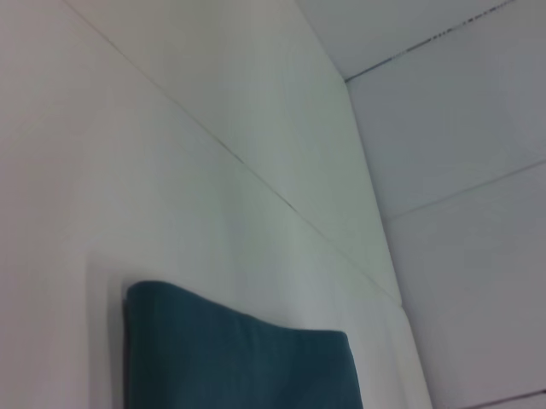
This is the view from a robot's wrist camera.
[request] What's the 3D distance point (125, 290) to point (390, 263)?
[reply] 748 millimeters
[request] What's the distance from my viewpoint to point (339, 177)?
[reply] 853 millimeters
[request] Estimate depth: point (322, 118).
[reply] 896 millimeters
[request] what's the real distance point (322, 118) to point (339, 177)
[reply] 116 millimeters
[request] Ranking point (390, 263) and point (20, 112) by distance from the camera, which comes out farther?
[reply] point (390, 263)
